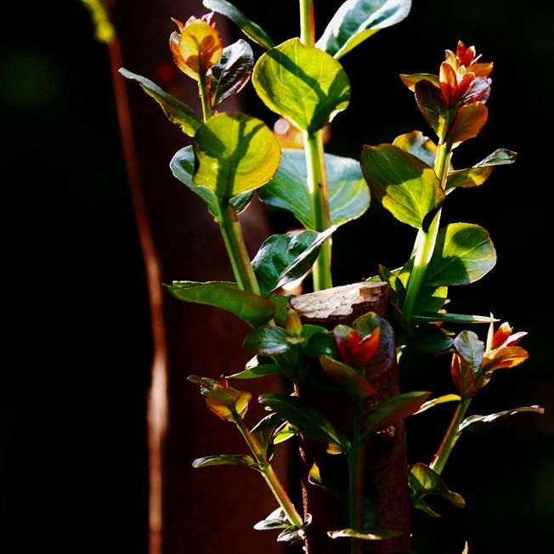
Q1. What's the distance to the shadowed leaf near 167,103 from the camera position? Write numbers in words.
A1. thirty-four centimetres

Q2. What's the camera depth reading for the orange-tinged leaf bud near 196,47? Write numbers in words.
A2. thirty-four centimetres

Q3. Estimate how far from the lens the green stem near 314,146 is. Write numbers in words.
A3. thirty-eight centimetres

